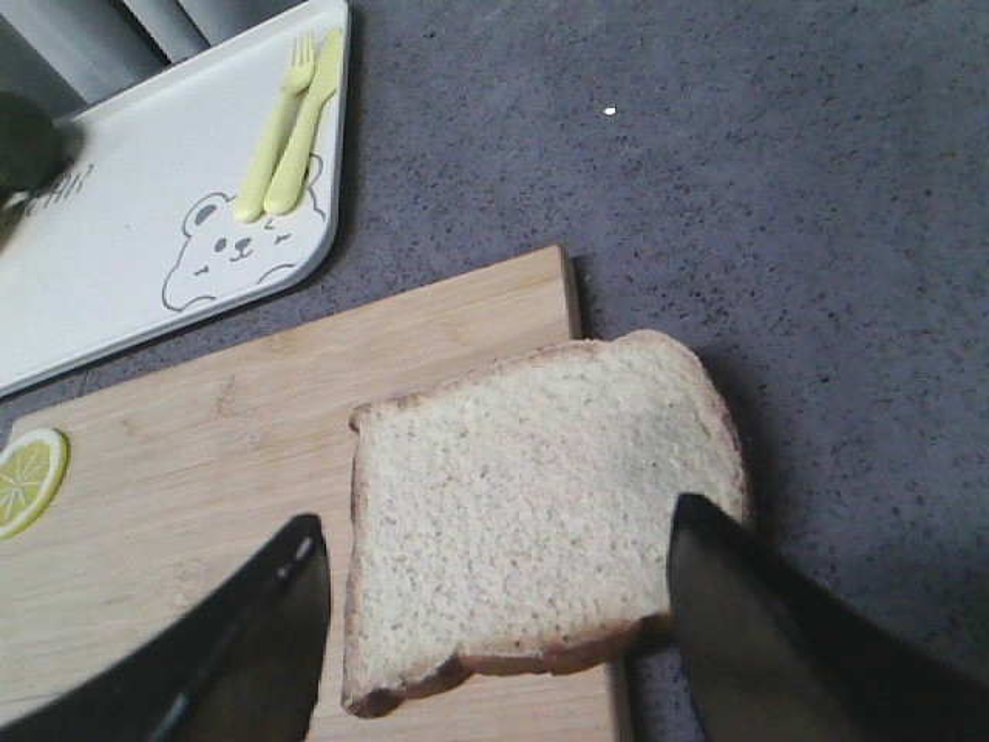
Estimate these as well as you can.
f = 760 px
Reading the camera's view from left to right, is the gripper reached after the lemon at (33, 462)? yes
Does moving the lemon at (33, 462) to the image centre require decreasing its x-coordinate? no
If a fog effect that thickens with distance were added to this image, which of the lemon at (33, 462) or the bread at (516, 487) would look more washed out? the lemon
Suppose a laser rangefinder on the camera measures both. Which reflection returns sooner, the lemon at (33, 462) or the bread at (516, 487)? the bread
